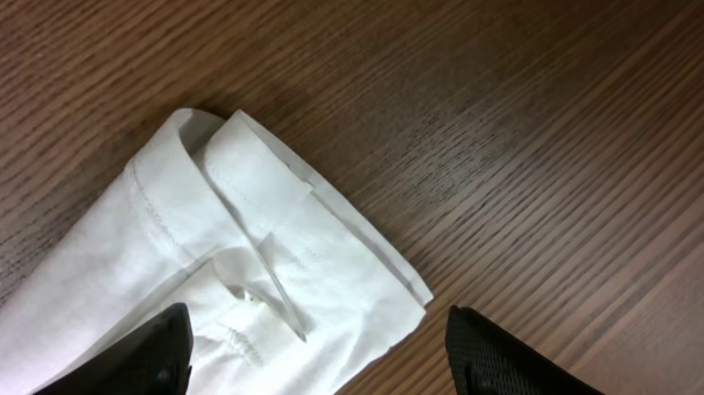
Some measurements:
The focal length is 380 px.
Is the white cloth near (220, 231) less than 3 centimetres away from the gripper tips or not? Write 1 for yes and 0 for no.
0
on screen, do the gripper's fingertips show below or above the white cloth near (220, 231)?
below
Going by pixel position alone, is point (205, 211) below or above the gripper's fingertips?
above
